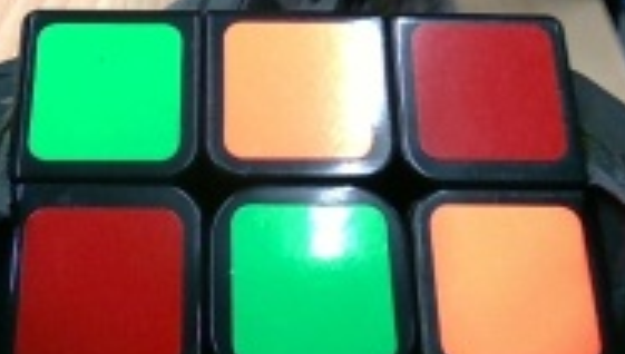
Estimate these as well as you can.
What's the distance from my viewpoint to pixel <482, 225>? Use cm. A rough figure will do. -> 8 centimetres
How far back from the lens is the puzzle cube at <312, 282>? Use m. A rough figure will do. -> 0.08 metres
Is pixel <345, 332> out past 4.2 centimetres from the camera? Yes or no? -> yes
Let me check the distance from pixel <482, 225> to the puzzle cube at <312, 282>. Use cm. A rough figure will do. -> 2 centimetres
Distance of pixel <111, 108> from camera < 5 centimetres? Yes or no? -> no
